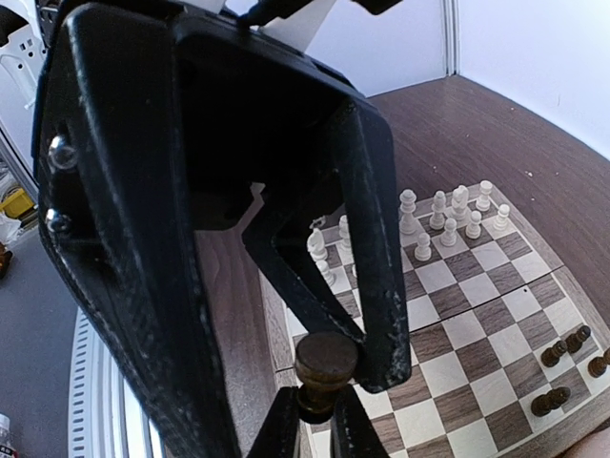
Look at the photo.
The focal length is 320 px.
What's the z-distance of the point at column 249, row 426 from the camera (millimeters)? 235
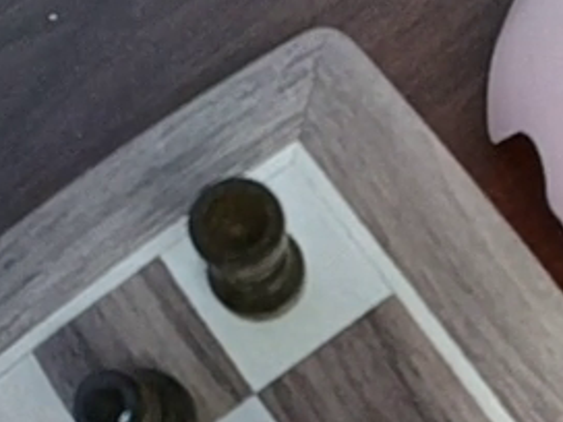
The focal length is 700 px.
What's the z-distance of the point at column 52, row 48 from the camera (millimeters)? 174
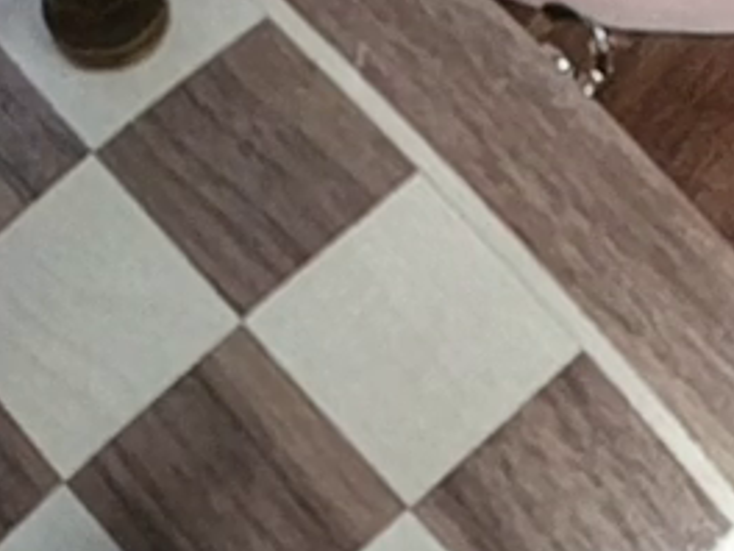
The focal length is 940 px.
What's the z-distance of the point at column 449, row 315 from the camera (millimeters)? 116
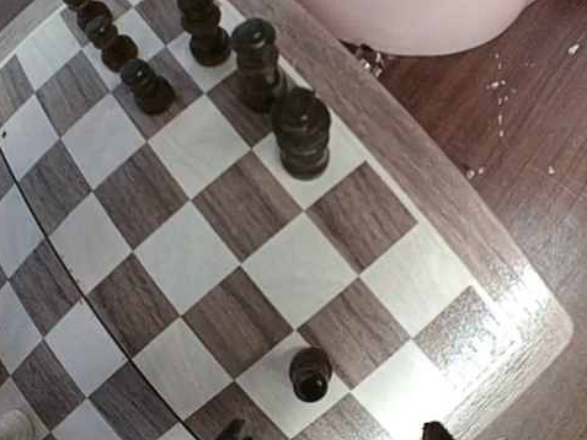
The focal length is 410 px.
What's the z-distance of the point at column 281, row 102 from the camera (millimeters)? 106
